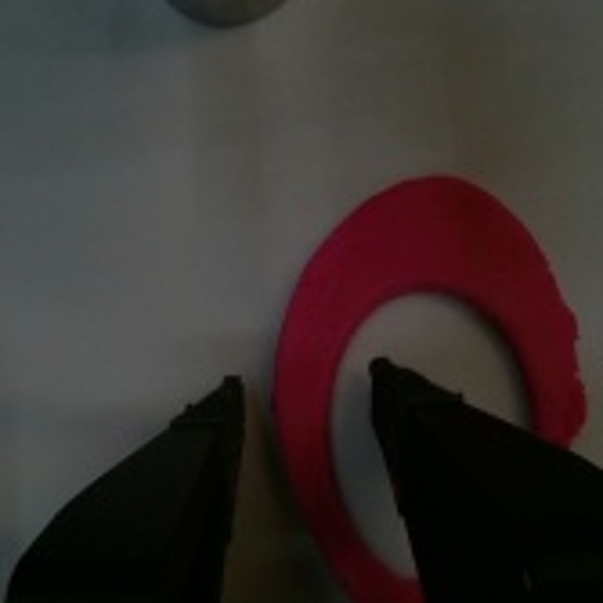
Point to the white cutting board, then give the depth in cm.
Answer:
[77,207], 15.6 cm

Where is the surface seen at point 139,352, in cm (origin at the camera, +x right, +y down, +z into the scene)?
(-4.4, 1.0, 15.1)

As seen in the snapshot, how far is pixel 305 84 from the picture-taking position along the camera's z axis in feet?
0.530

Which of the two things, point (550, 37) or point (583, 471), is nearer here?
point (583, 471)

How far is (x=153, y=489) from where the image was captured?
0.294ft

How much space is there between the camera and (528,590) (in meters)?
0.072

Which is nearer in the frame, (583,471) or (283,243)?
(583,471)

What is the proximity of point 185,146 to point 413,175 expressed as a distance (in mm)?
64

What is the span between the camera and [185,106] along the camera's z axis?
0.161 metres

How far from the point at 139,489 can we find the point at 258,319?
6.7 cm

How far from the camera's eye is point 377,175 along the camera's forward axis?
15.8 cm

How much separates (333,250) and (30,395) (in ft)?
0.283

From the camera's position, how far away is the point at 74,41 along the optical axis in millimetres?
164

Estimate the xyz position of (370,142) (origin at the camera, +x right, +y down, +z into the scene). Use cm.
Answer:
(1.9, -3.3, 15.9)

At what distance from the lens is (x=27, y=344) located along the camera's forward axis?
0.494 feet

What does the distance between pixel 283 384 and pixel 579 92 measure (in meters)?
0.104

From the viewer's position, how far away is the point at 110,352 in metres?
0.151

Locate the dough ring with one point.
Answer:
(431, 218)
